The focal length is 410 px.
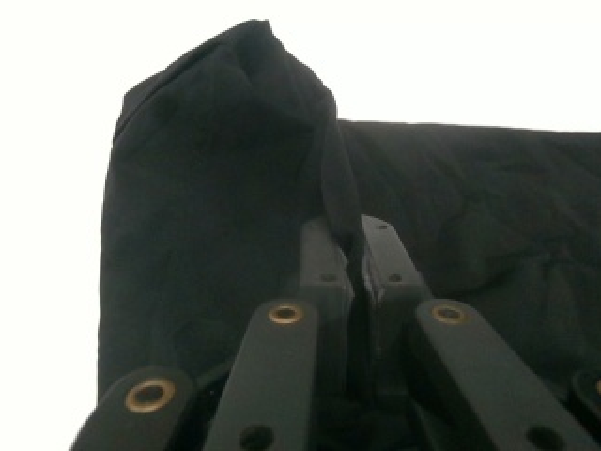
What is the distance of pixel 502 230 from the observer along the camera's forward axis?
202 mm

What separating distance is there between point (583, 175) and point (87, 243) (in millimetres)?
262

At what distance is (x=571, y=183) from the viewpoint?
9.05 inches

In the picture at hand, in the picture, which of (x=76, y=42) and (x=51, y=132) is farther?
(x=76, y=42)

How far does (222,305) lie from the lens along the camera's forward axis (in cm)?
13.4

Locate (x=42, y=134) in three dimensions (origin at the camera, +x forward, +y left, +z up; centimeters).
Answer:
(17.9, 11.4, 4.0)

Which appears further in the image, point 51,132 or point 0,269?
point 51,132

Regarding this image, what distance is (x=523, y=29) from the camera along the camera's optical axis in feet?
1.005

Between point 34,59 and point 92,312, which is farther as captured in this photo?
point 34,59

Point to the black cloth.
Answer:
[226,141]

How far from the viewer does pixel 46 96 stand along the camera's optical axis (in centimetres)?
18.9

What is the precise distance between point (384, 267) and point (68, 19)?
0.226m

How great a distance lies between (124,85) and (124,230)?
0.096 metres

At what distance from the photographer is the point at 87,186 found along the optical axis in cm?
17.1

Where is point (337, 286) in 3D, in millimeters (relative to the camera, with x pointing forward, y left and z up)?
(80, -7, -12)

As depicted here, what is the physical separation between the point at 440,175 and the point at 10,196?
198 millimetres

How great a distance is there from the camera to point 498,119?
0.816ft

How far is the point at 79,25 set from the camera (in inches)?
8.46
